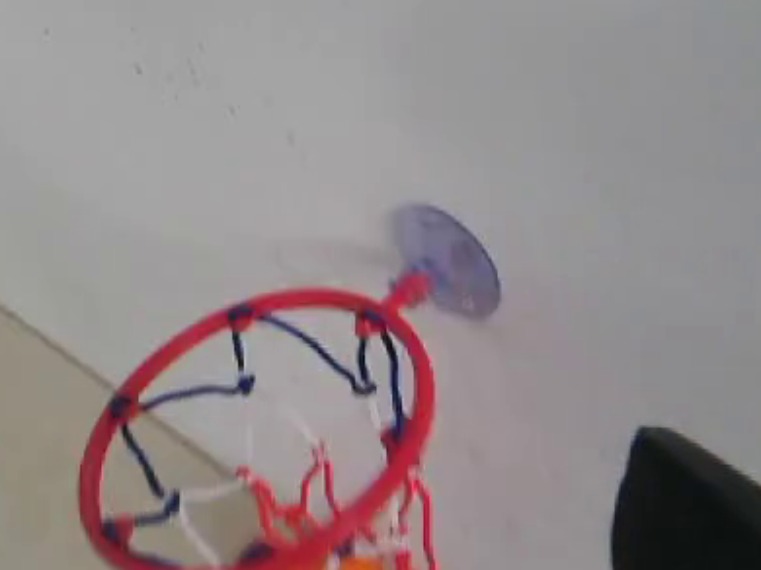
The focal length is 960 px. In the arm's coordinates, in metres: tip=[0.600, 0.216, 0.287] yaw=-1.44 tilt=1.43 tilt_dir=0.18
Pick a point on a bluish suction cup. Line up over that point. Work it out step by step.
Bluish suction cup: pixel (447, 264)
Where the gripper would land: below the picture
Gap right in the picture ~ 0.030 m
Gap up in the picture ~ 0.147 m
Picture right, in the arm's axes = (cos(yaw), sin(yaw)) = (cos(-1.44), sin(-1.44)) = (0.130, -0.991)
Picture up, in the arm's axes = (-sin(yaw), cos(yaw)) = (0.991, 0.130)
Move = gap right * picture right + gap up * picture up = 0.030 * (0.130, -0.991) + 0.147 * (0.991, 0.130) = (0.150, -0.011) m
Goal = tip + move = (0.600, 0.216) + (0.150, -0.011) = (0.750, 0.205) m
Length of the move = sqrt(0.150**2 + (-0.011)**2) = 0.150 m
Lined up to begin with (within 0.02 m)? 0.150 >= 0.02, so no
